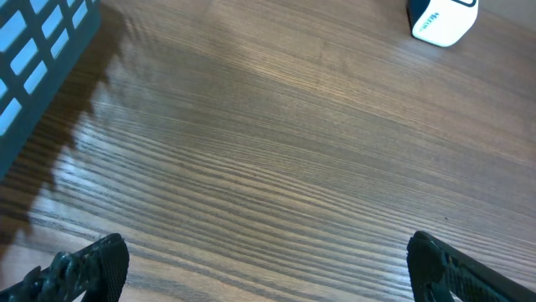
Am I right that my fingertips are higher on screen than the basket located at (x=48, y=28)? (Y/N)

N

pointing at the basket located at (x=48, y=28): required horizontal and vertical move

left by 6.3 in, up by 2.6 in

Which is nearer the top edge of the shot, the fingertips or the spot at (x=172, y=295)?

the fingertips

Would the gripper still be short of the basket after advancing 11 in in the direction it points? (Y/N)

N

